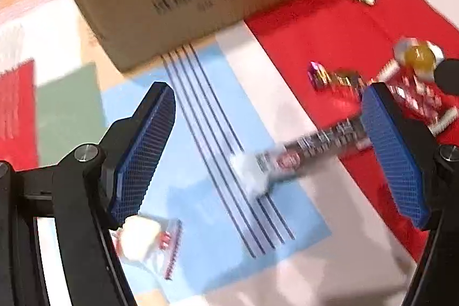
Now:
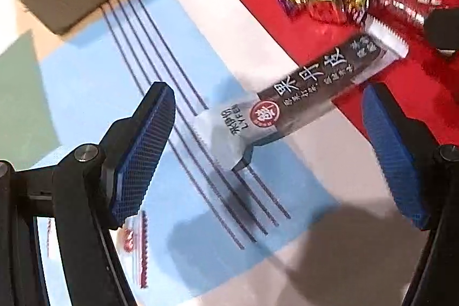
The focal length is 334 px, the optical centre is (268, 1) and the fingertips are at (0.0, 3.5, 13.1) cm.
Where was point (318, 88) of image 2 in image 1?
[330, 147]
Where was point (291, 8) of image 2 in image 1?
[318, 84]
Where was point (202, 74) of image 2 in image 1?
[243, 125]
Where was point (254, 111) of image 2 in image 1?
[281, 158]
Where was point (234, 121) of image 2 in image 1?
[265, 163]
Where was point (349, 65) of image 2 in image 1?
[356, 134]
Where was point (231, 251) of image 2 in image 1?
[245, 258]
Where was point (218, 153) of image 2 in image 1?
[248, 185]
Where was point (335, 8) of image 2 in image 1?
[352, 89]
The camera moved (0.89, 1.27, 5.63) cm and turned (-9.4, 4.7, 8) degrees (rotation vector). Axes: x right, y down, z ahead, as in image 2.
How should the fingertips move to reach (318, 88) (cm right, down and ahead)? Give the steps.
Same point in image 1: (330, 147)
Lens distortion: too large to triangulate
Depth: about 15.1 cm
Right of the camera = (x - centre x) * depth / focal length = (318 - 268) * 15.1 / 334 = 2.3 cm
Down from the camera = (y - centre y) * depth / focal length = (88 - 1) * 15.1 / 334 = 3.9 cm
From the fingertips = (right, down, depth) - fingertips = (2.3, 3.9, 15.1) - (0.0, 3.5, 13.1) = (2.3, 0.4, 2.0) cm
If I closed now, would that point be between the fingertips? no
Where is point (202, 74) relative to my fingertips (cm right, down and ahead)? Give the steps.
Same point in image 1: (243, 125)
Lens distortion: small
Corrected for the turn = (243, 125) rotated by (9.4, -4.7, -8) degrees = (230, 71)
Shift in x = 230 - 202 = 28 px
Pixels from centre = 230 - 268 = -38 px
Depth = (focal length * move right - pixels from centre * move ahead) / shift = (334 * 0.89 - (-38) * 5.63) / 28 = (297.26 - (-213.94)) / 28 = 511.2 / 28 = 18.3 cm
Right of the camera: about -3.7 cm
Down from the camera: about 4.1 cm
From the fingertips = (right, down, depth) - fingertips = (-3.7, 4.1, 18.3) - (0.0, 3.5, 13.1) = (-3.7, 0.6, 5.2) cm
If I closed now, would that point be between the fingertips? no
